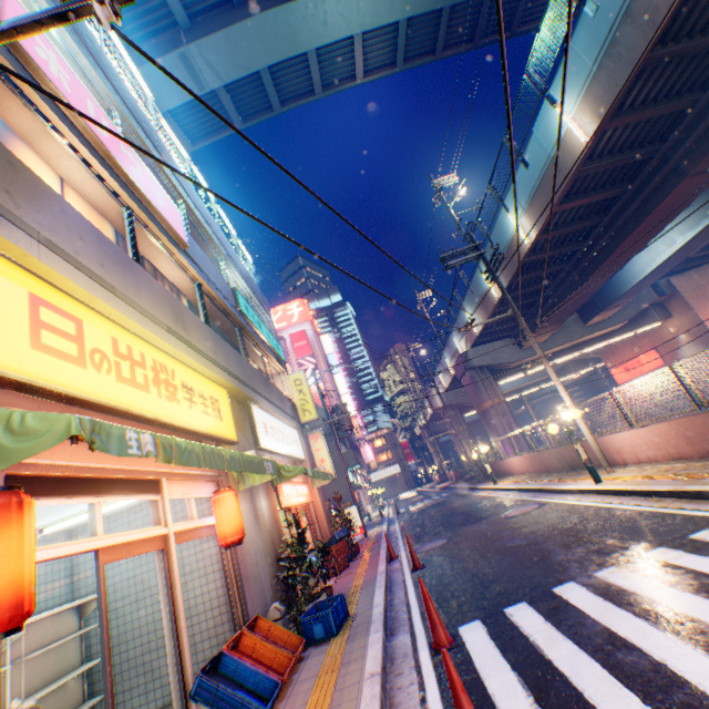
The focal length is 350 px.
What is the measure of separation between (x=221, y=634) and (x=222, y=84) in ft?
75.4

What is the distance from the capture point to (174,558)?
4781mm

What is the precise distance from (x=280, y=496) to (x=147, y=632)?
4235mm

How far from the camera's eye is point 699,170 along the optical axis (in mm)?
12039

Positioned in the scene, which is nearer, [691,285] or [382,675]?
[382,675]

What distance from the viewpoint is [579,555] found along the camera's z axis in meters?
6.17

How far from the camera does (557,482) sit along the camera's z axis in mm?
13031

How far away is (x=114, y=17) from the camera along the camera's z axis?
2.29 m

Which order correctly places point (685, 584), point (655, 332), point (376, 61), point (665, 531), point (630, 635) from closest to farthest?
point (630, 635) < point (685, 584) < point (665, 531) < point (376, 61) < point (655, 332)

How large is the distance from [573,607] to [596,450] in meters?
8.42

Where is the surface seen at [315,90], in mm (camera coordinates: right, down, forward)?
(-2399, -16117, 21625)

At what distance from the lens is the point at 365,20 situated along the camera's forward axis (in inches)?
710

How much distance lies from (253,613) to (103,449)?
5.22 meters

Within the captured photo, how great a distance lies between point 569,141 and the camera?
11.9 m

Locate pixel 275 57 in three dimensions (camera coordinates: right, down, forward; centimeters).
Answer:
(-405, -1522, 1814)

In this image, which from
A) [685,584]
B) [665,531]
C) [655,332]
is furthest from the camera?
[655,332]

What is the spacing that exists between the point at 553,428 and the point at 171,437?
35.4 feet

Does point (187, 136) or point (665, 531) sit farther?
point (187, 136)

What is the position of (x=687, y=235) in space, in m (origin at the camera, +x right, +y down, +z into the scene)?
(16.87, -6.04, 17.97)

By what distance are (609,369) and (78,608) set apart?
4481 cm

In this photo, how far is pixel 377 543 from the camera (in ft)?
48.6

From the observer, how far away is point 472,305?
79.9 ft
